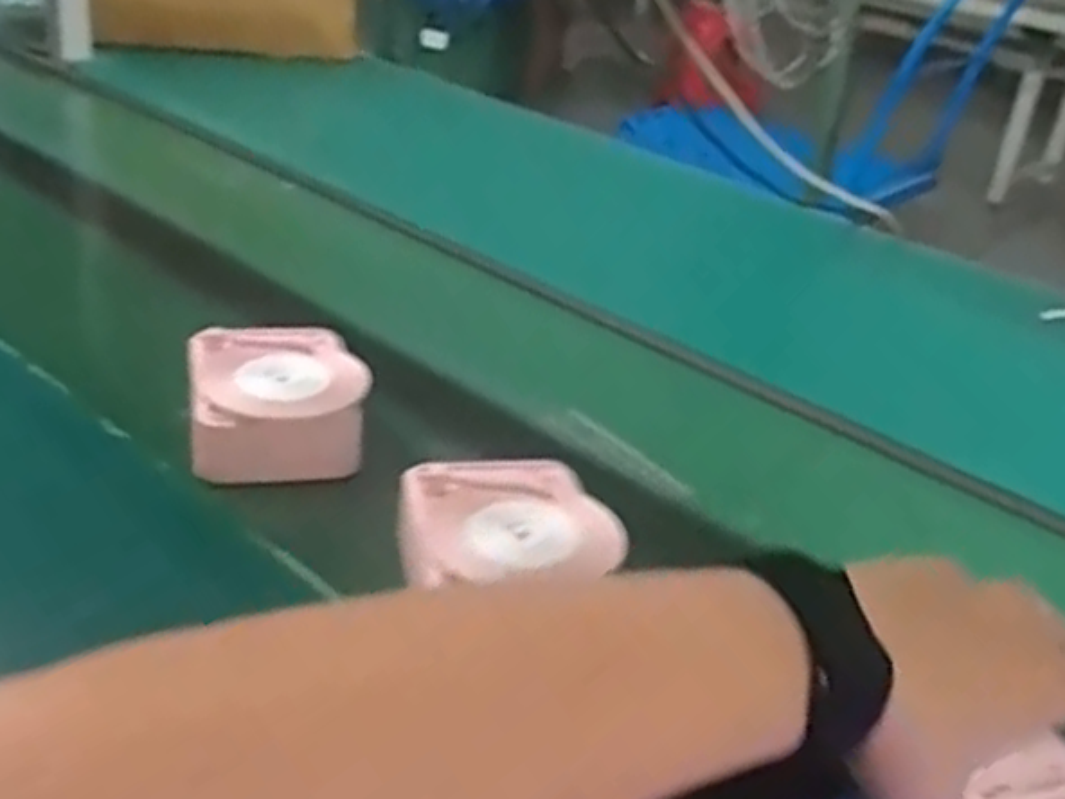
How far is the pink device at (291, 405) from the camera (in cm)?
74.1
